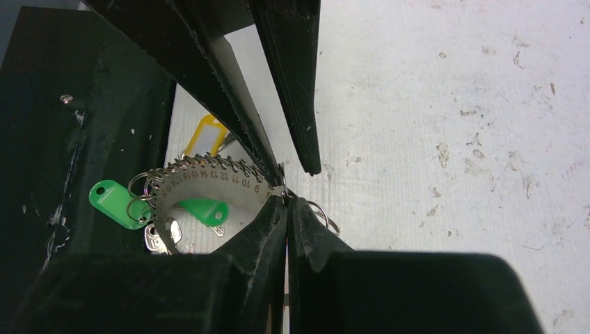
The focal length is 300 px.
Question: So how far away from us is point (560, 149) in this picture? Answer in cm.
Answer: 26.5 centimeters

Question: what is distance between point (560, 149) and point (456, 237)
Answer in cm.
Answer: 13.5 centimeters

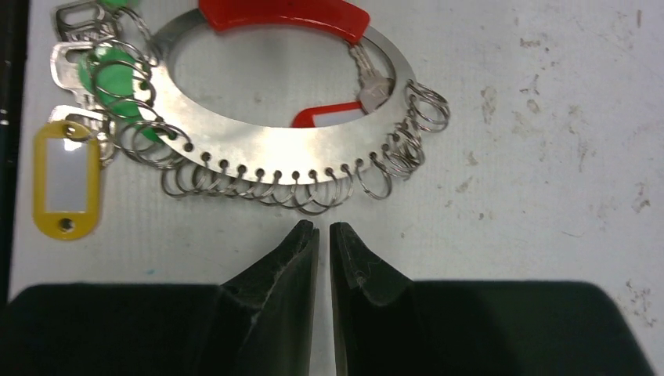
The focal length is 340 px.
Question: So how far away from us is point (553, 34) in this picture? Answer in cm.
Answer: 21.0 centimeters

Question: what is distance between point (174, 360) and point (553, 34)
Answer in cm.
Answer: 26.1 centimeters

